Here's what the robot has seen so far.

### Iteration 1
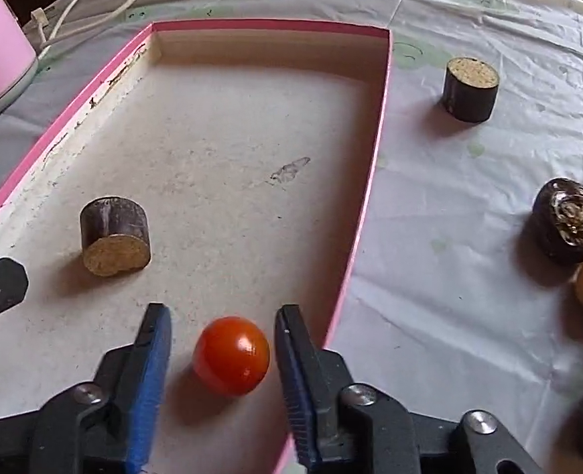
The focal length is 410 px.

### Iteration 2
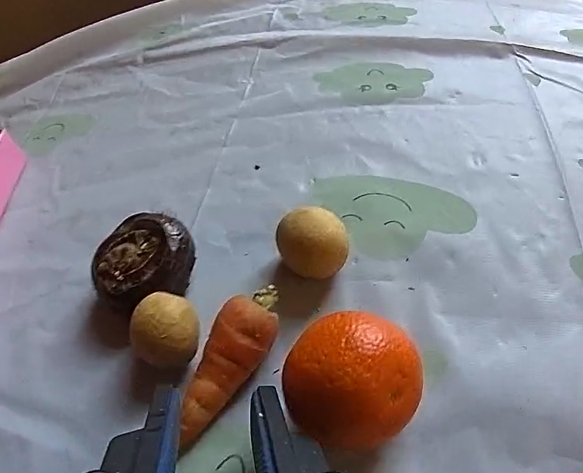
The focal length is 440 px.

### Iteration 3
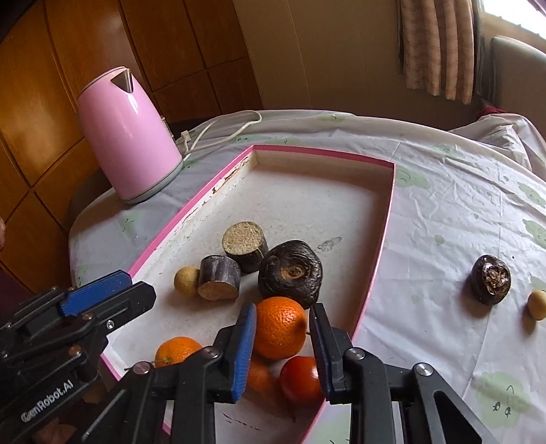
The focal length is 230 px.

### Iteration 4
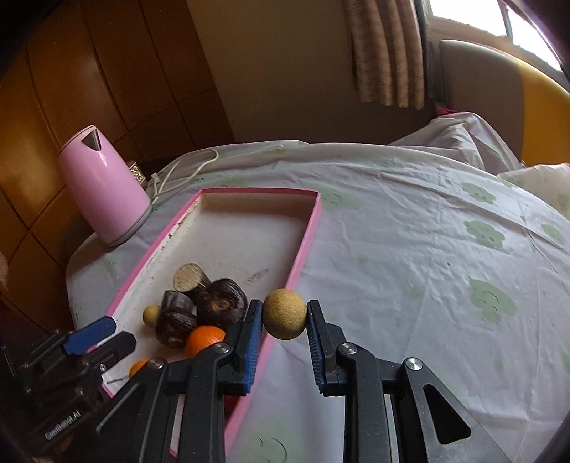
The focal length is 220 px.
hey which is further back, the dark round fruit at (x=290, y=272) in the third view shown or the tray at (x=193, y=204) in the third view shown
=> tray
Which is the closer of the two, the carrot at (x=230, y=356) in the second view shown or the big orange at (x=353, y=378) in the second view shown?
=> big orange
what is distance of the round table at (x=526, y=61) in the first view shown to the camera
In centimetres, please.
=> 25.8
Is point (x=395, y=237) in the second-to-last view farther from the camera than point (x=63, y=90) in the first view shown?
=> No.
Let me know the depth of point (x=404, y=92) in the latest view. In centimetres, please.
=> 63.6
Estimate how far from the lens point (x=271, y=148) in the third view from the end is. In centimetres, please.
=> 21.8
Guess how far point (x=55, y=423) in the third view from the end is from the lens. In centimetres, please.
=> 13.9
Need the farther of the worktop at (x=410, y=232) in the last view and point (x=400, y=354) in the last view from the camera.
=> worktop at (x=410, y=232) in the last view
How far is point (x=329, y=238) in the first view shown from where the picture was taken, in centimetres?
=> 18.9
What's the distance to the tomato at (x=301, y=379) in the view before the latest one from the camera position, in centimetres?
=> 10.3
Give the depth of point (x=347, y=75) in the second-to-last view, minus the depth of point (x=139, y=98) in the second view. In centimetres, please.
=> 77.2
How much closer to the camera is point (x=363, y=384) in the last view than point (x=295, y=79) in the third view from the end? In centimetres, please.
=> 19.8
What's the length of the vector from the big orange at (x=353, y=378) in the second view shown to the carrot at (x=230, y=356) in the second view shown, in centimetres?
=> 4.5
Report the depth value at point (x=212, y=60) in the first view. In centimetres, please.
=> 28.5
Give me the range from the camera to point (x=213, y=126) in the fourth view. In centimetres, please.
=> 140.5
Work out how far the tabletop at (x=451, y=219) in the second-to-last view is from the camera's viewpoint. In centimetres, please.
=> 18.9
